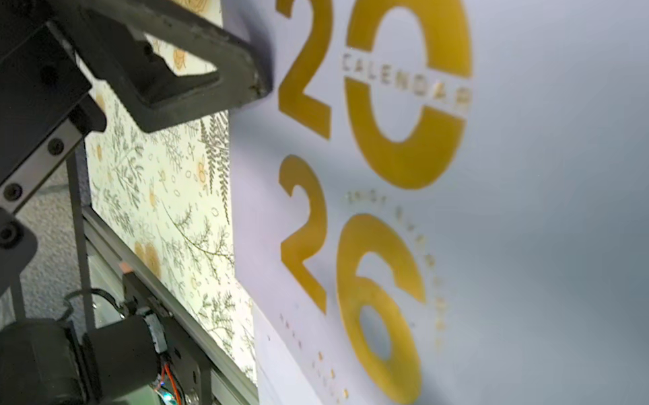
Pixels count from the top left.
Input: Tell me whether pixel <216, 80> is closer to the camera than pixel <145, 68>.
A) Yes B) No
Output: A
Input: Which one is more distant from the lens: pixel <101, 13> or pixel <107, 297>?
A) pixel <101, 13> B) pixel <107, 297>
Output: B
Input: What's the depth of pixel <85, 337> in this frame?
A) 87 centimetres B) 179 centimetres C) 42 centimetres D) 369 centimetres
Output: C
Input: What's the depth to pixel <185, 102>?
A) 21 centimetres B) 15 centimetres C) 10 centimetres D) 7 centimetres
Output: B
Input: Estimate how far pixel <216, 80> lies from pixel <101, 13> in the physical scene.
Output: 4 centimetres.
